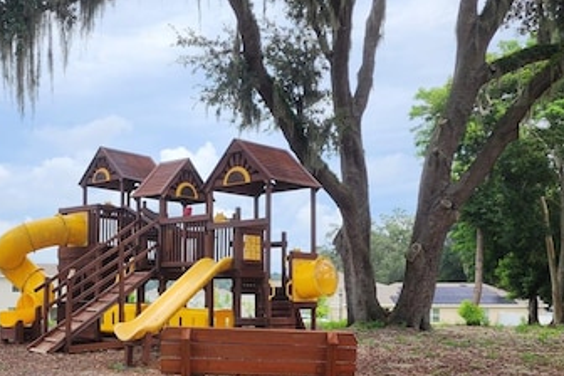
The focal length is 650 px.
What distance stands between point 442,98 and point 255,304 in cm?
1454

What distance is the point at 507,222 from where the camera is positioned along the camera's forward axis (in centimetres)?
2299

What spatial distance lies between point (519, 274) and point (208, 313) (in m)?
19.0

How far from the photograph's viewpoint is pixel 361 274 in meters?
14.5

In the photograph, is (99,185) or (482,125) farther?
(482,125)

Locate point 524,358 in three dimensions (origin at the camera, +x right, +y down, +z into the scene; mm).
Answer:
(3365, 2418, 9520)

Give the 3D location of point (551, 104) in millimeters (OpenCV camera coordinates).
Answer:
(7991, -2422, 21288)

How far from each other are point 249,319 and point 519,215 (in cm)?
1462

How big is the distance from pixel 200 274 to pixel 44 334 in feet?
9.00

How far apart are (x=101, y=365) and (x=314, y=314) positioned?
5.60m

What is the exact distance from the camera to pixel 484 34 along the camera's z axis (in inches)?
544

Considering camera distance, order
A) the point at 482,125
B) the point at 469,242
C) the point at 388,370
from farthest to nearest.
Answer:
the point at 469,242 > the point at 482,125 > the point at 388,370

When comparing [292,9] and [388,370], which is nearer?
[388,370]

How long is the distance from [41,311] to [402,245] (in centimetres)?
4947

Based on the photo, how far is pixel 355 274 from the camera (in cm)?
1461

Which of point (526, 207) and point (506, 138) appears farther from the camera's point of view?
point (526, 207)

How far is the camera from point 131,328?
28.4ft

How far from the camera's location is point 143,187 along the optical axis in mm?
12164

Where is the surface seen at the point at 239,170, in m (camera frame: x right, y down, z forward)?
(-0.83, -0.32, 12.26)

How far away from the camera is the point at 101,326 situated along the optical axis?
35.0 feet

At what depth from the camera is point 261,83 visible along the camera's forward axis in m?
13.6

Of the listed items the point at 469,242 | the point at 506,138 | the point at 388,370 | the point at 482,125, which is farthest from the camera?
the point at 469,242

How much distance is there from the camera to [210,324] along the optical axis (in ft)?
34.3
